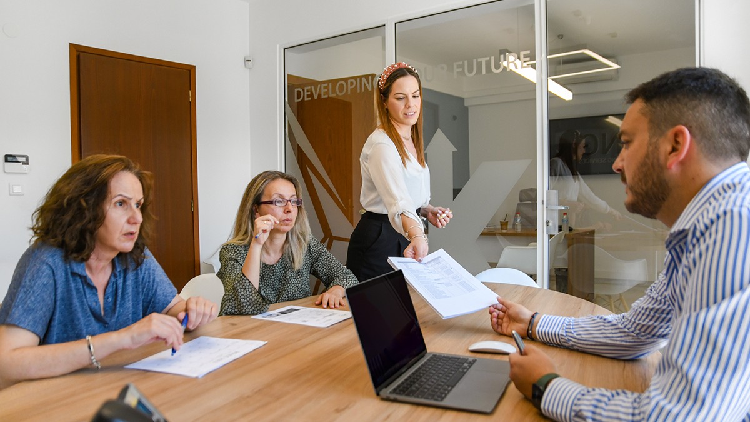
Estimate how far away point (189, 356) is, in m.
1.397
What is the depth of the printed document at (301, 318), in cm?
189.5
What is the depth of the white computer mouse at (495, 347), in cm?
144.3
